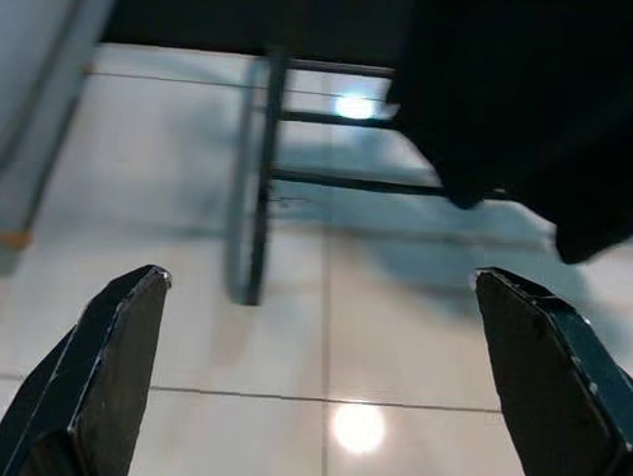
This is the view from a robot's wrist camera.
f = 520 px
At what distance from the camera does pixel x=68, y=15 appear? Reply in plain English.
In this image, the depth of pixel x=68, y=15 is roughly 23.7 inches.

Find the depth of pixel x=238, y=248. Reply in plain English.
In camera coordinates, pixel x=238, y=248 has a depth of 33.4 inches.

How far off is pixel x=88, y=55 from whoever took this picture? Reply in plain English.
From where the picture was taken, pixel x=88, y=55 is about 28.9 inches away.

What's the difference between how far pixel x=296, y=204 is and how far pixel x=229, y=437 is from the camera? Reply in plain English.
The additional distance from the camera to pixel x=296, y=204, beyond pixel x=229, y=437, is 7.1 inches.

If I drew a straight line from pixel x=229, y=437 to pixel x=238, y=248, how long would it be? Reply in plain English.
Pixel x=229, y=437 and pixel x=238, y=248 sit about 11.4 inches from each other.

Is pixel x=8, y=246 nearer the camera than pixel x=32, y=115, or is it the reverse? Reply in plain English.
Comparing how far pixel x=8, y=246 and pixel x=32, y=115 are from the camera, the nearer is pixel x=32, y=115.

